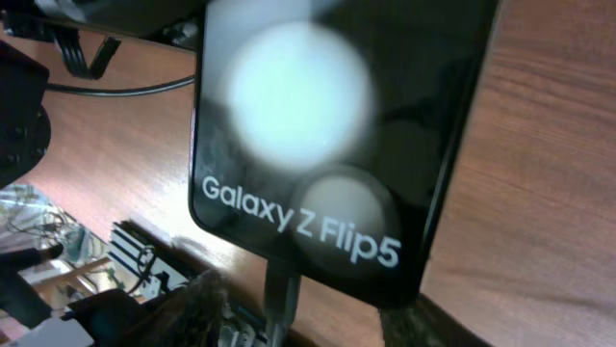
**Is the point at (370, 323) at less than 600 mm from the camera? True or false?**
True

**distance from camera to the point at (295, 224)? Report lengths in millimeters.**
80 mm

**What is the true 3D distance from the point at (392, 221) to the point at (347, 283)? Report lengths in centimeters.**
2.0 cm

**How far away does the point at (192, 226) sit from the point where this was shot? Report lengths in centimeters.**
44.4 cm

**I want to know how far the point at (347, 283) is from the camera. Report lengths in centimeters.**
7.5 cm

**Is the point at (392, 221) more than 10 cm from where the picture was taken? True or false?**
False

